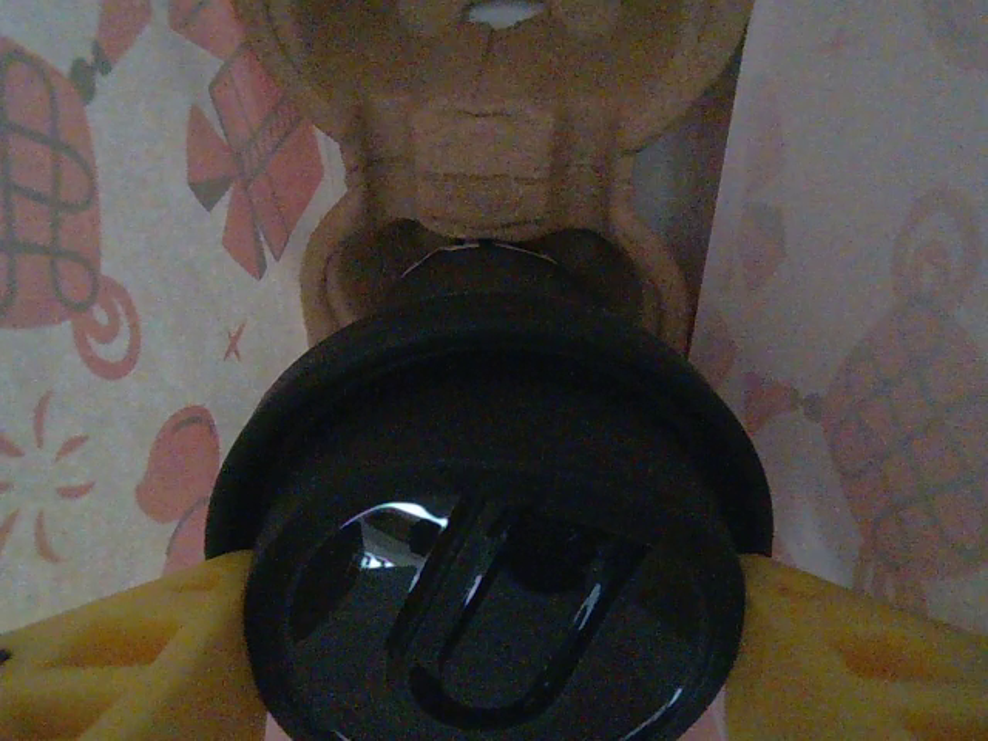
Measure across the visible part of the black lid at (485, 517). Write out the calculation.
Physical size ≈ 8.2 cm
Opposite edges: (209, 517), (771, 517)
Size in pixels = 771 − 209 = 562 px
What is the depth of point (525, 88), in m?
0.14
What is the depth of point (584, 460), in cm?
6.7
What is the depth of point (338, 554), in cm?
7.2
